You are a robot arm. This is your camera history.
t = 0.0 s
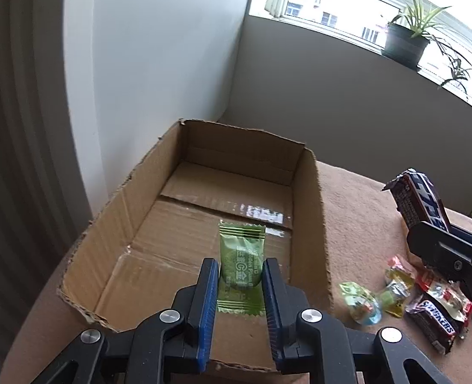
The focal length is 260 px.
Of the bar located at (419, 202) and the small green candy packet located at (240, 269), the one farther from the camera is the bar.
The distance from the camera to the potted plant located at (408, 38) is 0.547 m.
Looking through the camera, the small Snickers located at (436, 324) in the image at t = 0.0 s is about 0.185 m away.
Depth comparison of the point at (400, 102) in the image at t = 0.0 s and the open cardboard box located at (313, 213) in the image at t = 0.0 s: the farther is the point at (400, 102) in the image at t = 0.0 s.
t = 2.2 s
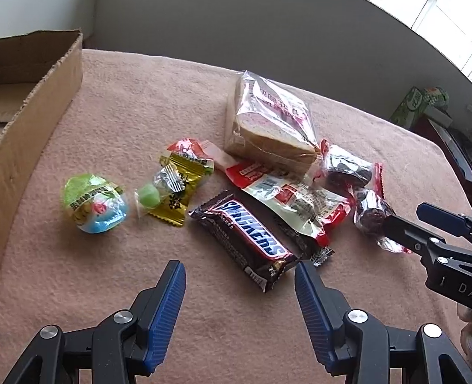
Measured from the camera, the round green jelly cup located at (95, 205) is 0.144 m away.
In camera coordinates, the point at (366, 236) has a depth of 0.221 m.
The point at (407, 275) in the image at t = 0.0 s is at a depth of 0.231 m.
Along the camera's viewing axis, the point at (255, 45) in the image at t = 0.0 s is 0.686 m out.
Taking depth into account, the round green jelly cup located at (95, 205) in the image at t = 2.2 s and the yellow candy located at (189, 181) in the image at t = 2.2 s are 0.067 m apart.
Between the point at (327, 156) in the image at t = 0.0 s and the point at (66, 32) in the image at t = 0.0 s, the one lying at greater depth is the point at (327, 156) in the image at t = 0.0 s.
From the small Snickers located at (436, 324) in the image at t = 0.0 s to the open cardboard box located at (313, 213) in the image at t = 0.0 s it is 0.182 m.
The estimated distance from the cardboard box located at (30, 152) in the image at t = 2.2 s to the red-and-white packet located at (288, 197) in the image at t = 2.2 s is 0.203 m.
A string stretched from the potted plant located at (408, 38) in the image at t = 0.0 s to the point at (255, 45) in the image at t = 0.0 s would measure 0.465 m.
